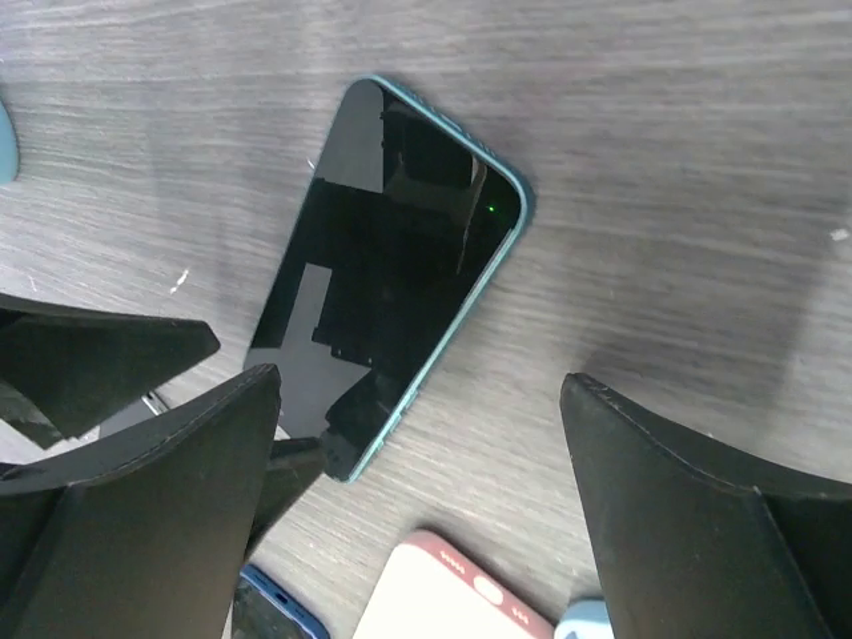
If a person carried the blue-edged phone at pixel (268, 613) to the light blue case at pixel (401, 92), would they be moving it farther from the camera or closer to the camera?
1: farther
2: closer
2
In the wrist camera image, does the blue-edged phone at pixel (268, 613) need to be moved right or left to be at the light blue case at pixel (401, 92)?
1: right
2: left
1
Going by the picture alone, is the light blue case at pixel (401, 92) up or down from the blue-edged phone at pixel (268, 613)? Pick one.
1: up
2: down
1
